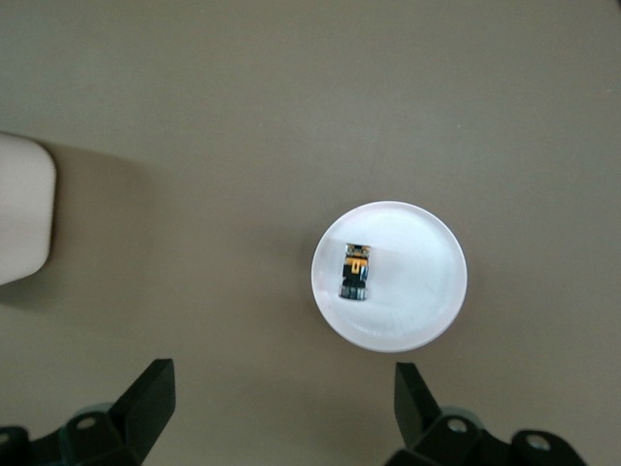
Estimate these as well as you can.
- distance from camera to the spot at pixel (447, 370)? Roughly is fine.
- Approximately 47 centimeters.
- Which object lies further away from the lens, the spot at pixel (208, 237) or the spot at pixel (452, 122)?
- The spot at pixel (208, 237).
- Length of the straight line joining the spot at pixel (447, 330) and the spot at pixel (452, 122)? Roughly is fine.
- Approximately 25 centimeters.
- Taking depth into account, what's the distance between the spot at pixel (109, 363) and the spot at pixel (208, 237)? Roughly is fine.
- Approximately 25 centimeters.
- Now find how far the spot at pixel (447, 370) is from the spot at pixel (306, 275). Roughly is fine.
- Approximately 21 centimeters.
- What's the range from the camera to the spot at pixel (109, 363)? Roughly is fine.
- Approximately 55 centimeters.
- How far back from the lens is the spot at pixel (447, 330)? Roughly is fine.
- Approximately 47 centimeters.
